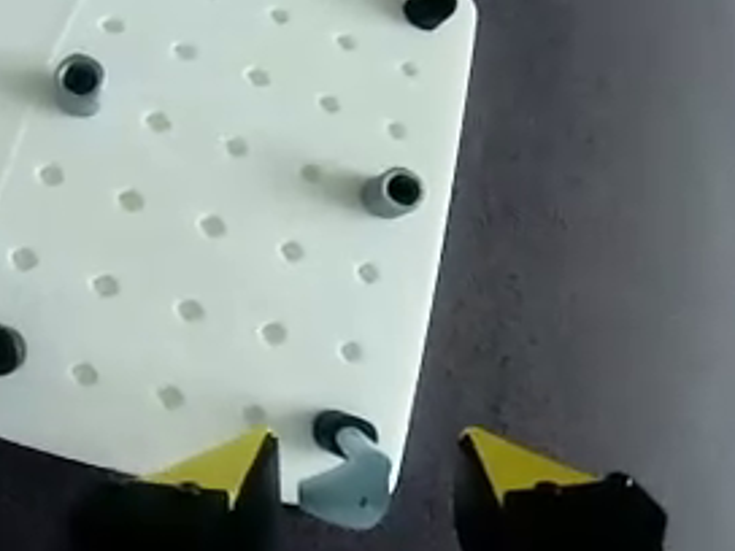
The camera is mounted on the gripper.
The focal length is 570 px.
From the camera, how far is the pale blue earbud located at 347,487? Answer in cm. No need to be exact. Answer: about 11 centimeters
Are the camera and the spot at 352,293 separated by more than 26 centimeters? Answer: no
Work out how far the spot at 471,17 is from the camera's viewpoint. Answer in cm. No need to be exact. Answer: about 17 centimeters
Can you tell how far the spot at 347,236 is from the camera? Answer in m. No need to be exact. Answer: about 0.14 meters
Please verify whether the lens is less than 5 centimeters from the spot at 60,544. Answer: no
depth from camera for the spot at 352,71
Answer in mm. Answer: about 149 millimeters
